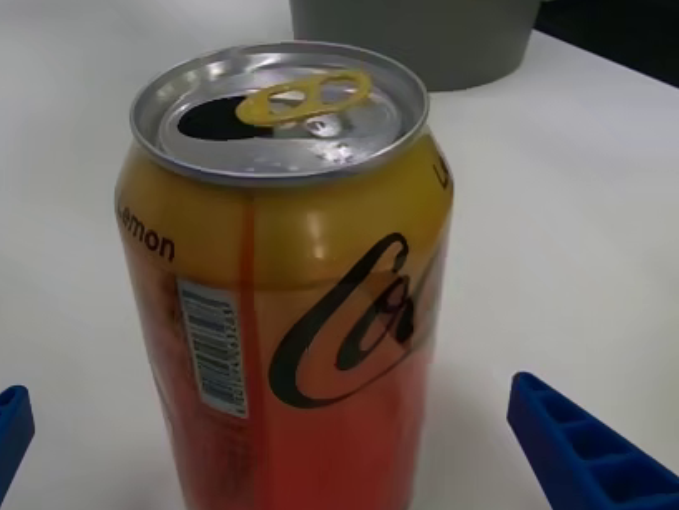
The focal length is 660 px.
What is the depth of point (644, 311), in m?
0.24
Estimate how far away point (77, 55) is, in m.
0.48
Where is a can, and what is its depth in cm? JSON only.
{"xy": [284, 255], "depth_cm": 10.3}
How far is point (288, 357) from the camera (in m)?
0.11
